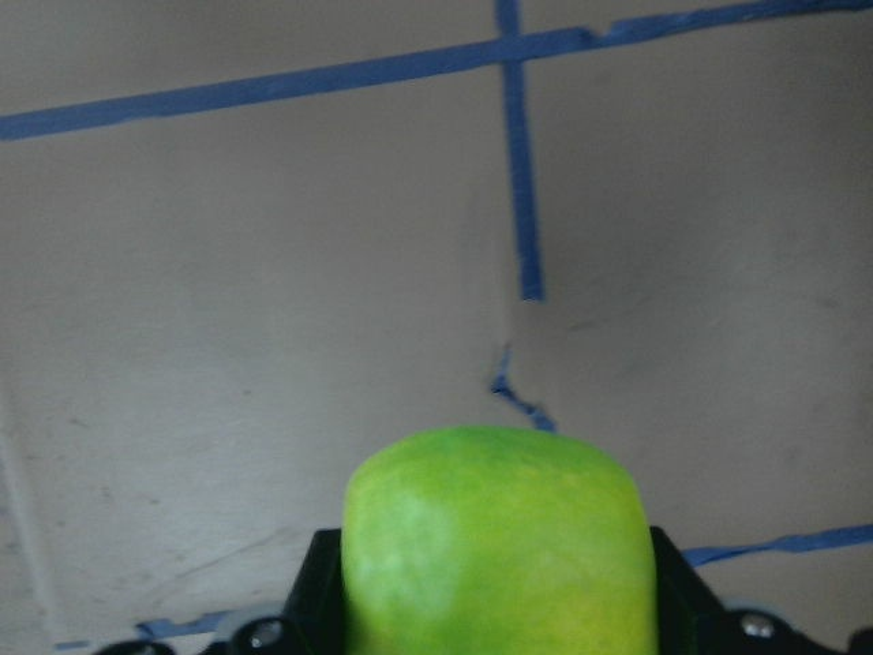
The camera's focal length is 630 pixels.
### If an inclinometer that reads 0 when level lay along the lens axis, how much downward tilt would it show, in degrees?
79°

